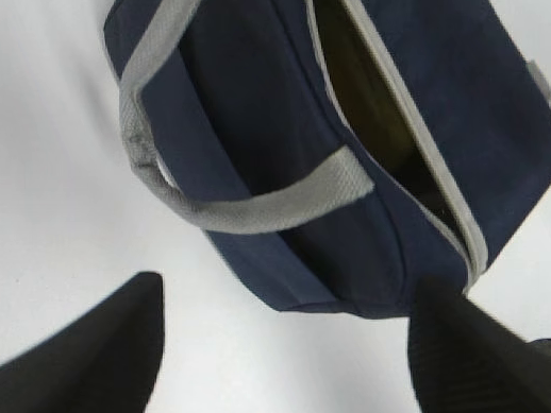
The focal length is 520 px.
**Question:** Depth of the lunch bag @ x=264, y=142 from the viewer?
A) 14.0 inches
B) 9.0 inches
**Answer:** B) 9.0 inches

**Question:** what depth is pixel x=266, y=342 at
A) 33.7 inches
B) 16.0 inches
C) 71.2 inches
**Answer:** B) 16.0 inches

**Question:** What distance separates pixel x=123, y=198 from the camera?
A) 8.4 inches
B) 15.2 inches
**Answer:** B) 15.2 inches

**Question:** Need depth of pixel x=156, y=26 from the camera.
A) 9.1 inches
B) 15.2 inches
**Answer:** A) 9.1 inches

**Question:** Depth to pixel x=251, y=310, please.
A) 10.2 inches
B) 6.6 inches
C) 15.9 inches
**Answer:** C) 15.9 inches

